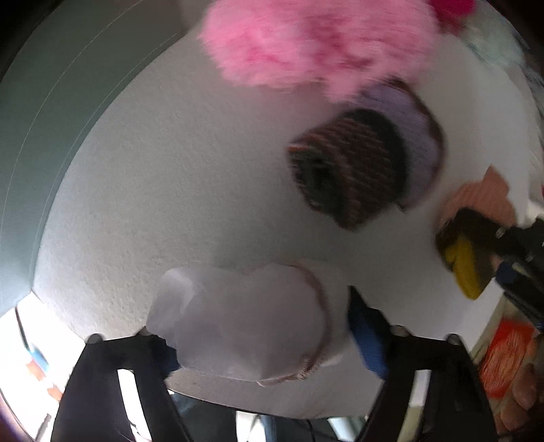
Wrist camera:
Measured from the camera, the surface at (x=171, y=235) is 12 cm away.
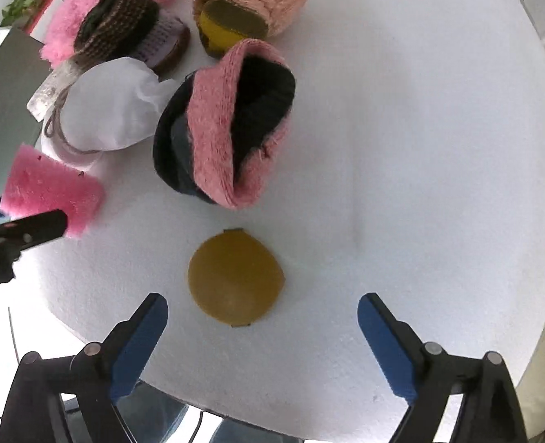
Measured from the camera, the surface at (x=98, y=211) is 15 cm away.
